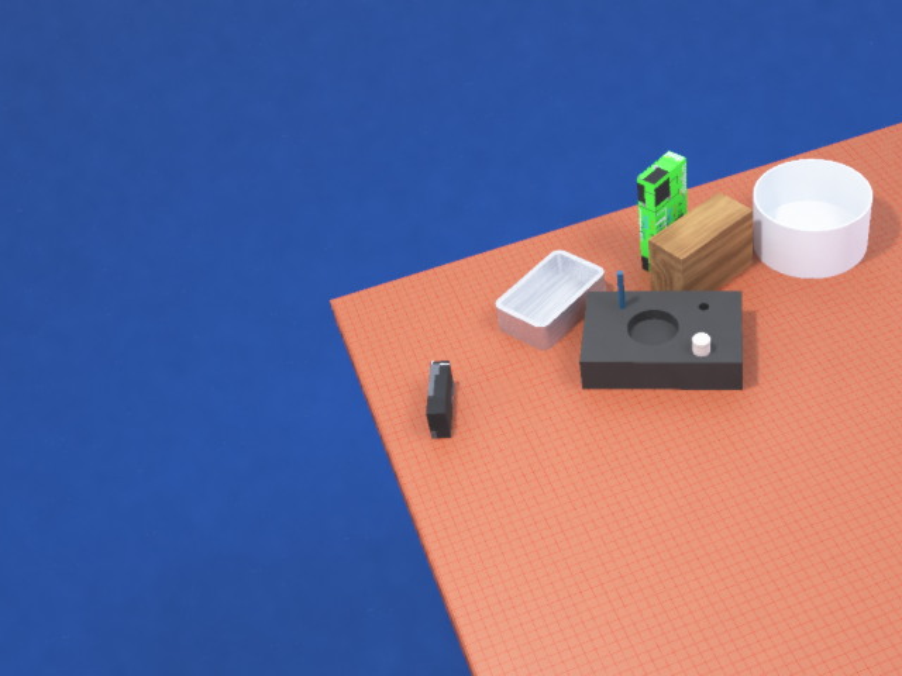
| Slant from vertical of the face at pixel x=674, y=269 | 0 degrees |
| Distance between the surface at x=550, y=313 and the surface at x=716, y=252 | 15.8 centimetres |
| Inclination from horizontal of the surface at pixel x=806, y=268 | 90 degrees |
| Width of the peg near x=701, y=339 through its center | 1.4 centimetres |
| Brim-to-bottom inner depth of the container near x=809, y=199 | 4.8 centimetres |
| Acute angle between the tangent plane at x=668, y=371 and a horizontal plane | 90 degrees |
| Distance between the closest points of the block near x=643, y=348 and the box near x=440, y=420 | 11.0 centimetres |
